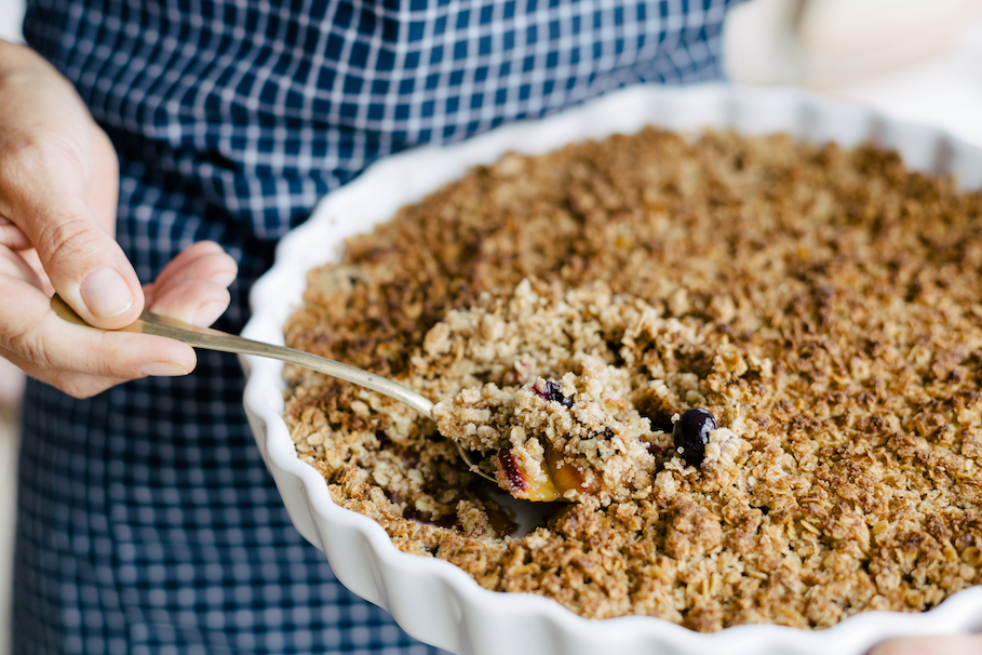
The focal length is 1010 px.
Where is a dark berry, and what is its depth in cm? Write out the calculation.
Pixel: (693, 435)
Edges: (687, 463), (699, 409)
Span in the image = sqrt((699 - 687)**2 + (463 - 409)**2) = 55 px
Physical span ~ 1.5 cm
Depth = focal length * physical span / span in the image = 1010 * 1.5 / 55 = 27.5 cm
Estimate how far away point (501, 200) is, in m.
0.380
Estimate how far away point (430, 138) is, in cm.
37.9
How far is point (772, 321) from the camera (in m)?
0.321
